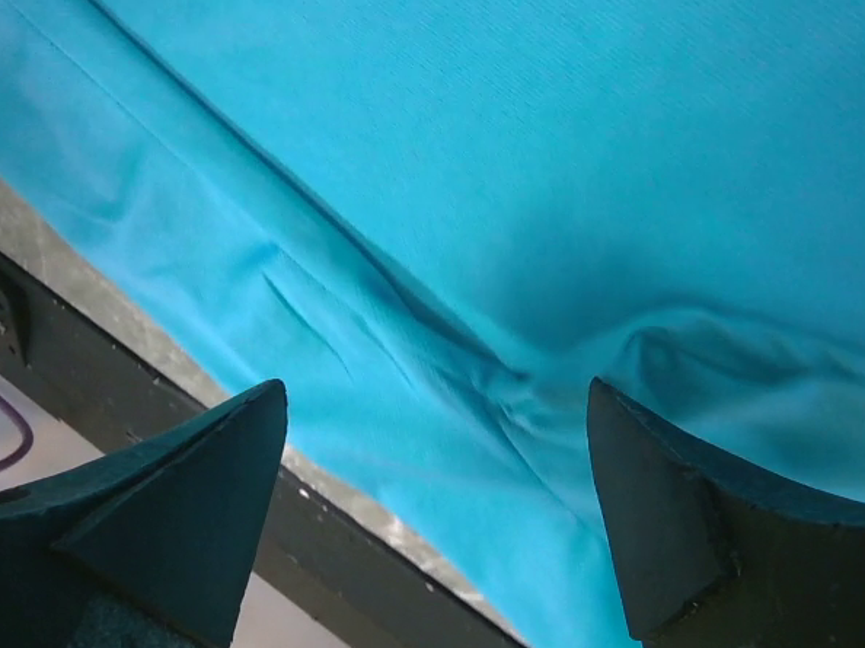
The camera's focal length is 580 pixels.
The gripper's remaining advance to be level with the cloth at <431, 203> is 5.4 centimetres.
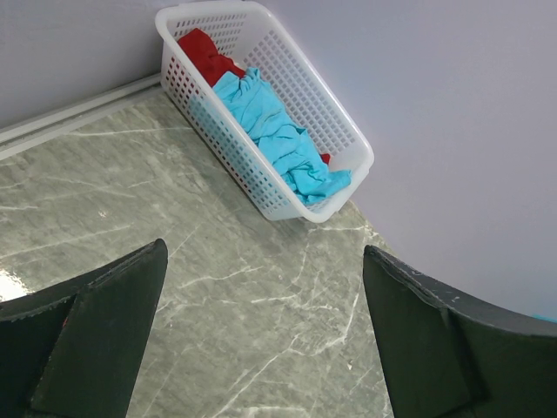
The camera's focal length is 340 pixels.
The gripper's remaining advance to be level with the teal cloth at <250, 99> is 37.4 centimetres.
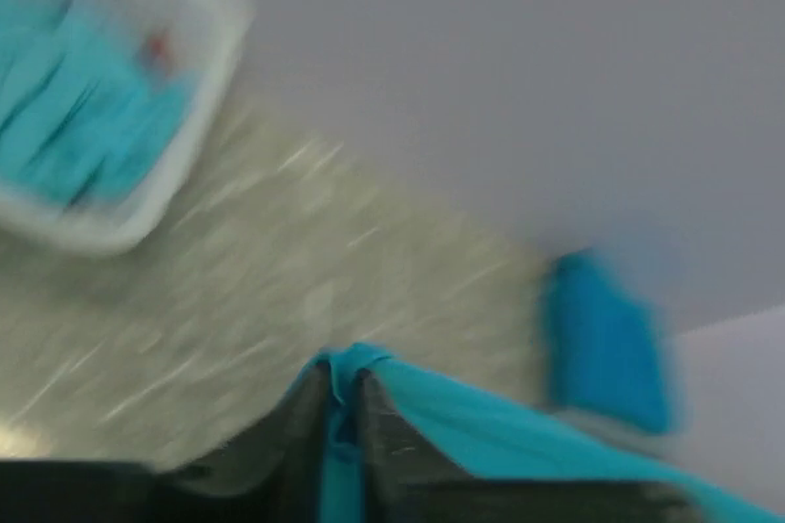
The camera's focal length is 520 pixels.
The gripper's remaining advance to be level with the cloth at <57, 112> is 26.1 centimetres.
